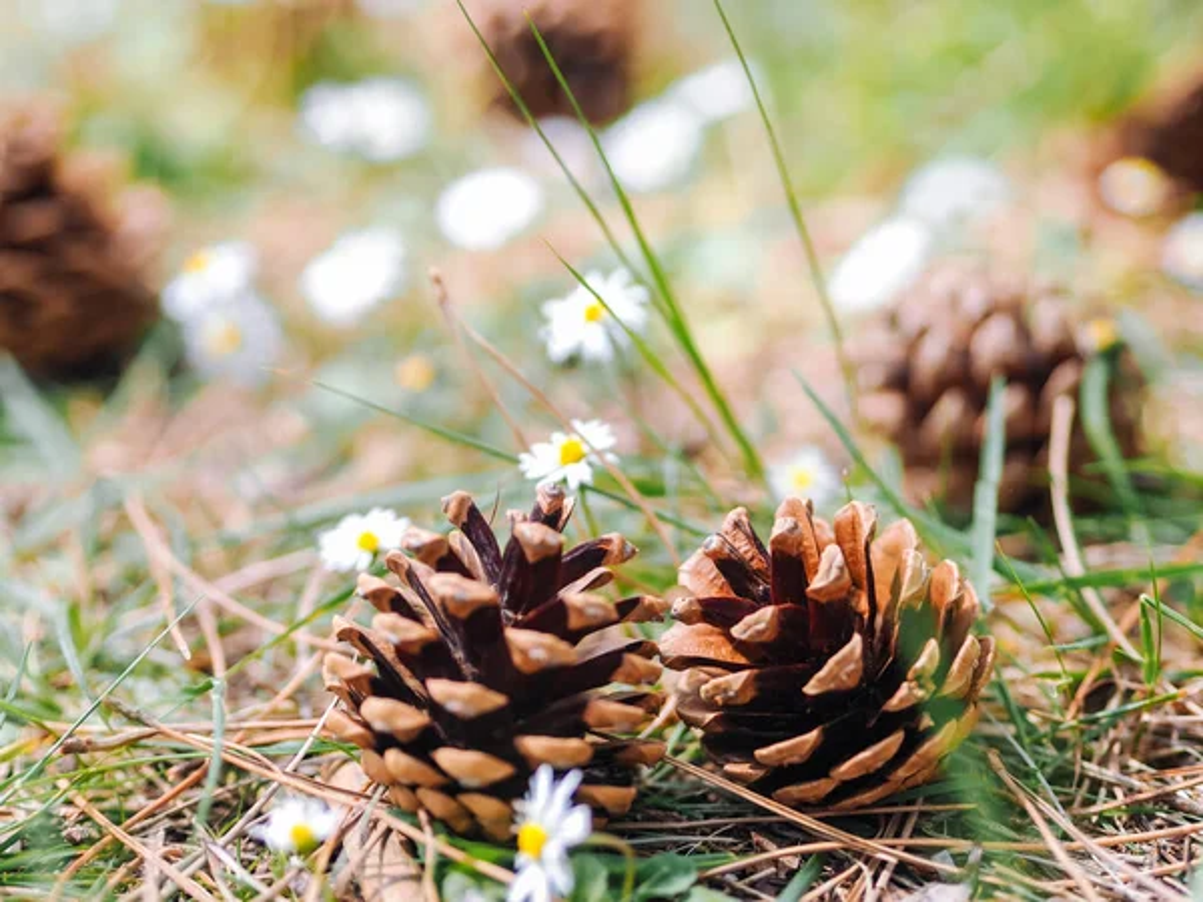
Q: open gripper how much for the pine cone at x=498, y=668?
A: I'd say 6.0 centimetres.
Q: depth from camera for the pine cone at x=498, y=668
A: It's roughly 25.6 centimetres from the lens.
